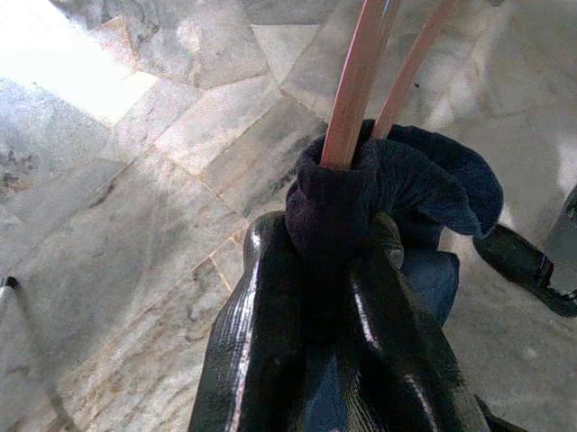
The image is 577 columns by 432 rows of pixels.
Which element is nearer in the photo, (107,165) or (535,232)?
(535,232)

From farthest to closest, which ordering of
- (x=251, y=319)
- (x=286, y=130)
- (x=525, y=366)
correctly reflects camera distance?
1. (x=286, y=130)
2. (x=525, y=366)
3. (x=251, y=319)

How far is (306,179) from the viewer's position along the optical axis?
7.0cm

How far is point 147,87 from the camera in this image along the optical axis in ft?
2.995

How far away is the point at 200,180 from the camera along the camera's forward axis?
32.11 inches

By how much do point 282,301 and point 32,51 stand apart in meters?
1.322

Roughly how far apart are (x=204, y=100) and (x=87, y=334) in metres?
0.589

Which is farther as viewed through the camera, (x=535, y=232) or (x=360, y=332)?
(x=535, y=232)

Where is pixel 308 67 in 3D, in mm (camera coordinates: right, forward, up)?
(39, 827, 340)

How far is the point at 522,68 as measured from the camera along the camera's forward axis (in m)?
0.722

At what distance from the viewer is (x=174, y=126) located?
86.7 centimetres

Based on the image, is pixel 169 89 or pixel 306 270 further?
pixel 169 89

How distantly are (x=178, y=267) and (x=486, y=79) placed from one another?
74.4 cm

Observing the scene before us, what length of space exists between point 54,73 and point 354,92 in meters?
1.204

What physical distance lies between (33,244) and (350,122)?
103.6 cm

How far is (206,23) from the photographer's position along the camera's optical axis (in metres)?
0.919

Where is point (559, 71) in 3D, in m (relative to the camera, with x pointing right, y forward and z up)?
(0.521, 0.706, 0.283)

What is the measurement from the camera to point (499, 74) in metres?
0.729

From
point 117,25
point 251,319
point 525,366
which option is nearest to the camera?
point 251,319

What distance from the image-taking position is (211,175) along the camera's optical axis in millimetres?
812

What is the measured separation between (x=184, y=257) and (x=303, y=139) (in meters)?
0.360

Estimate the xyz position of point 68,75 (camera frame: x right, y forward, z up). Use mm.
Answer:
(-607, 984, 385)

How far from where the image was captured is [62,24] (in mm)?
1034
